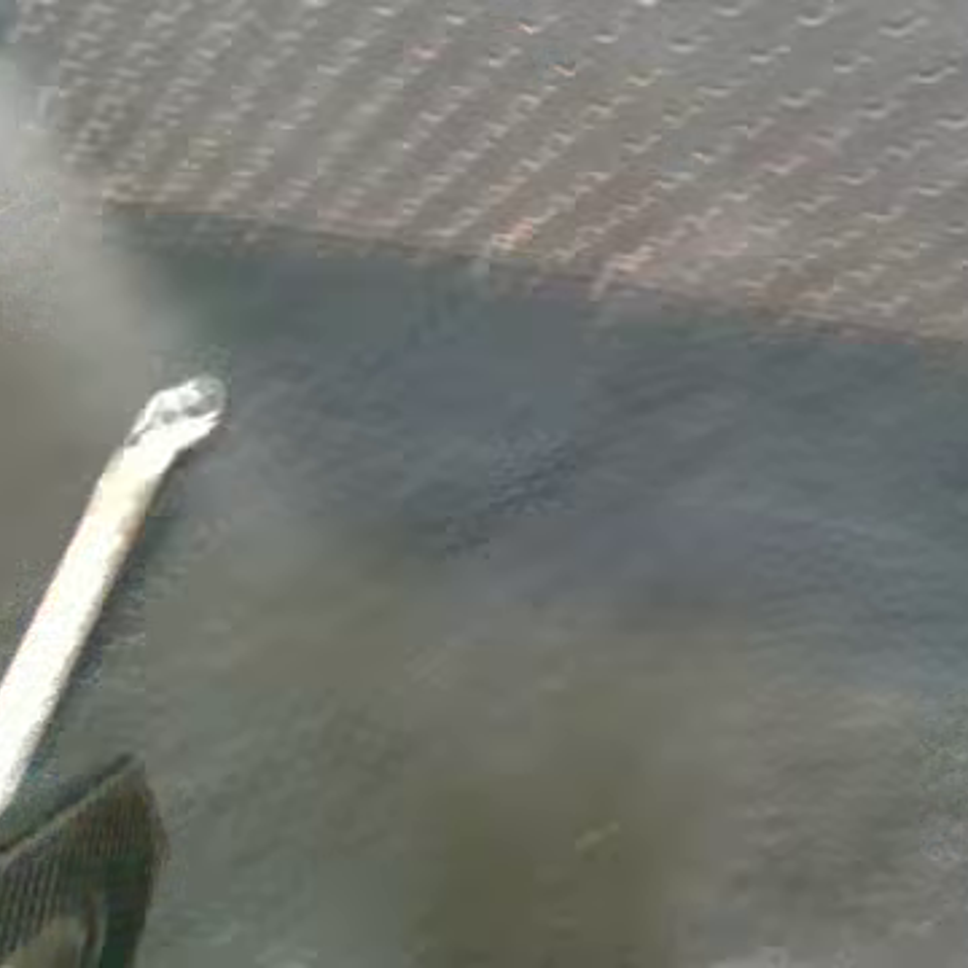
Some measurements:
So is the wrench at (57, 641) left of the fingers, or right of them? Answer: left
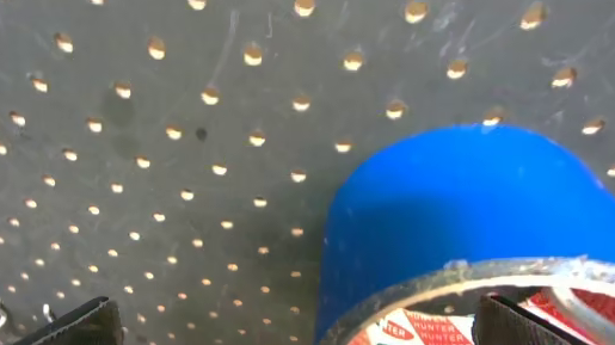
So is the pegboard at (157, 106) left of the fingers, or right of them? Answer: left
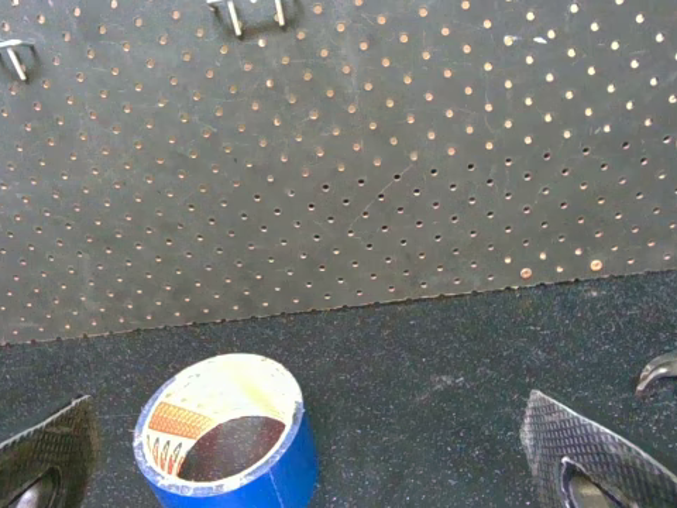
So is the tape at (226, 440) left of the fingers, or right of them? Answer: left
